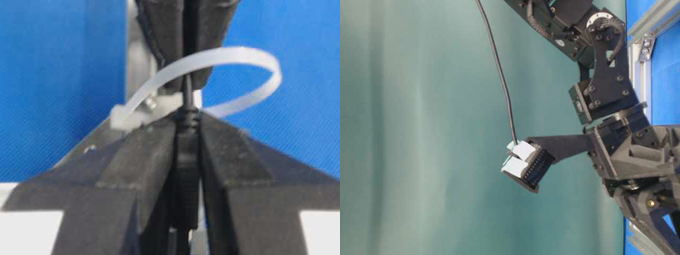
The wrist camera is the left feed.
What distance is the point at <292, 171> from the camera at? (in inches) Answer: 3.3 inches
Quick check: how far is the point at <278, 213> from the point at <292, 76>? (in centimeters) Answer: 16.4 centimeters
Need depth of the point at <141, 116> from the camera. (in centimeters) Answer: 17.2 centimeters
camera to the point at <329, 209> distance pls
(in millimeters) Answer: 69 millimeters
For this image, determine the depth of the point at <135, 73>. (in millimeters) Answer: 186 millimeters
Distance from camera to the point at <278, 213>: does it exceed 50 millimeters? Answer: yes
